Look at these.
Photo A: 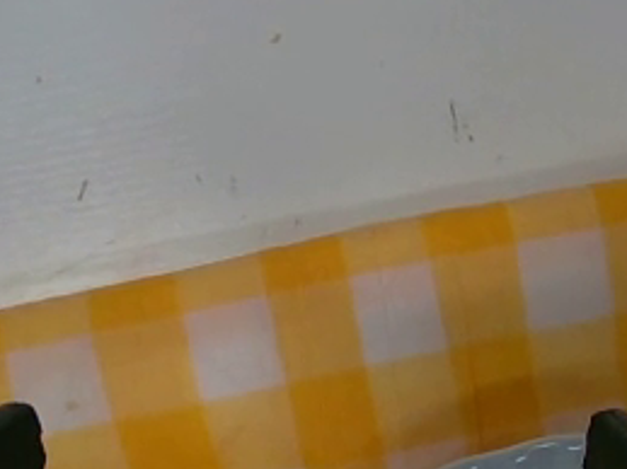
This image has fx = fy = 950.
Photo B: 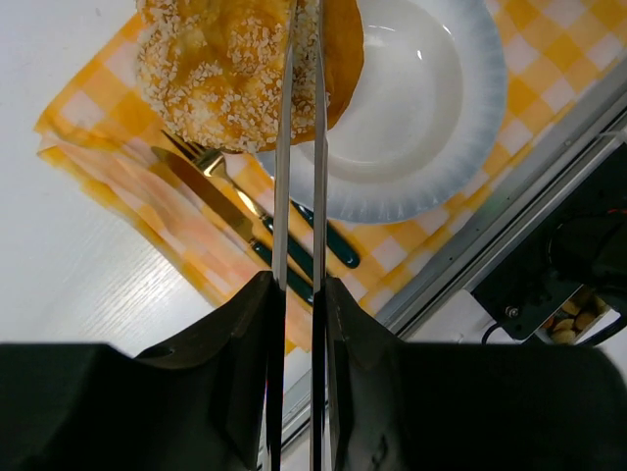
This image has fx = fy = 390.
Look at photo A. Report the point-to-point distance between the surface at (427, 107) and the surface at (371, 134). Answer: They're about 1.9 centimeters apart.
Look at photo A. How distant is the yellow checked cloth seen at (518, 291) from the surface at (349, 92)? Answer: 7.9 centimeters
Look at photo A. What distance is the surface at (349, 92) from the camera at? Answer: Estimated at 29.2 centimeters.
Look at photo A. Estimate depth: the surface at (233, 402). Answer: It's about 26.6 centimeters away.
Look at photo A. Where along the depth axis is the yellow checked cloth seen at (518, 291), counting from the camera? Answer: 26.7 centimeters.
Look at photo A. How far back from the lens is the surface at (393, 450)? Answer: Around 26.8 centimeters.
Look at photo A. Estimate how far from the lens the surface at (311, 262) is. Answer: Its depth is about 27.0 centimeters.
